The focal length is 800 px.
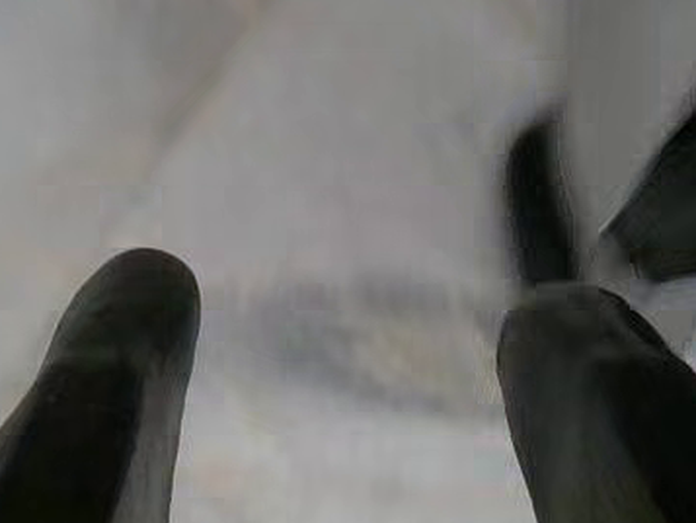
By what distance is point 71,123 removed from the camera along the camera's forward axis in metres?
0.478

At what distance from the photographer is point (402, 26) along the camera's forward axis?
18.51 inches

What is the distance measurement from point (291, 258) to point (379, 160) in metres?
0.079

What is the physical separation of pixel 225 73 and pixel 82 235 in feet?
0.435

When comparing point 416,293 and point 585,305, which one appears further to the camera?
point 416,293

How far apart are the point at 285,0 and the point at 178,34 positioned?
0.067 metres

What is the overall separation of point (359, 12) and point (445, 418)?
24.7 centimetres

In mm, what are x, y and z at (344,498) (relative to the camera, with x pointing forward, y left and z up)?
(489, 3, -147)

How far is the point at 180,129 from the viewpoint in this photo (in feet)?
1.568

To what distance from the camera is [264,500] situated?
49.0 cm

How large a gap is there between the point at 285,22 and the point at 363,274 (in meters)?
0.157

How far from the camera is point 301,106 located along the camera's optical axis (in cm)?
47.6

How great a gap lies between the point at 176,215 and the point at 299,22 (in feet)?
0.449

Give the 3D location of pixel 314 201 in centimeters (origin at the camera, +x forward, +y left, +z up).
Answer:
(48.0, 2.1, 3.5)

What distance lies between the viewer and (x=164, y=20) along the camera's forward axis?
1.553 ft

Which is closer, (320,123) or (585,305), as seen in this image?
(585,305)

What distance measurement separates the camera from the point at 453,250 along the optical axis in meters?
0.480

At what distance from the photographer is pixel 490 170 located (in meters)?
0.474

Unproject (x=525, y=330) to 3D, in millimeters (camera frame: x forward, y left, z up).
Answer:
(101, -22, -9)

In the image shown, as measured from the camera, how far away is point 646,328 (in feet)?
0.300
